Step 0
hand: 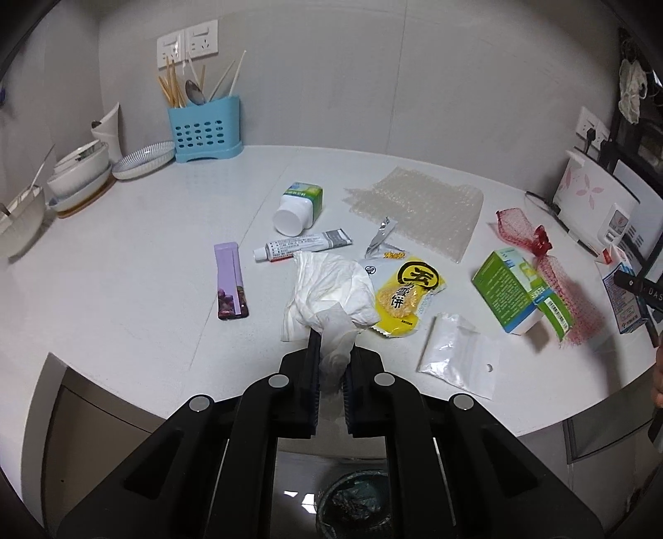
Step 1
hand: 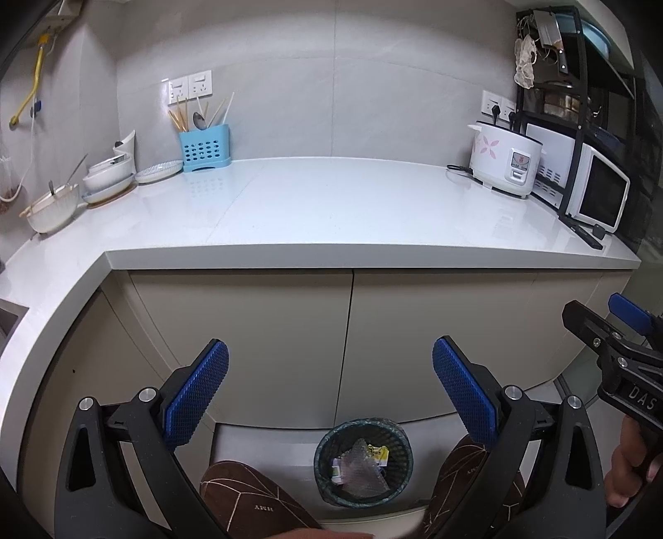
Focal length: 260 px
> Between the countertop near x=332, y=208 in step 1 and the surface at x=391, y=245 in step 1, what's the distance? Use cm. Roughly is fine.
13cm.
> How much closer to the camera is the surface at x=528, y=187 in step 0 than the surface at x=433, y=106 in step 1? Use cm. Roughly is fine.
14cm.
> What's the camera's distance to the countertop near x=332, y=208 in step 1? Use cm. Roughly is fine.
41cm.
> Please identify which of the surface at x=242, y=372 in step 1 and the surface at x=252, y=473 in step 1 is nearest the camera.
The surface at x=252, y=473 in step 1.
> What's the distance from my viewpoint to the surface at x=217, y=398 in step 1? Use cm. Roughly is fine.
62cm.
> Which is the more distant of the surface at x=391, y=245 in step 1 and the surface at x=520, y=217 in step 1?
The surface at x=520, y=217 in step 1.
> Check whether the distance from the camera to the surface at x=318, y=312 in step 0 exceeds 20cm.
Nope.
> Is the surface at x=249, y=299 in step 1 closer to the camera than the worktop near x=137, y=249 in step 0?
Nope.
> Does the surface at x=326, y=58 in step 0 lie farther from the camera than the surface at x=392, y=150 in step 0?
Nope.
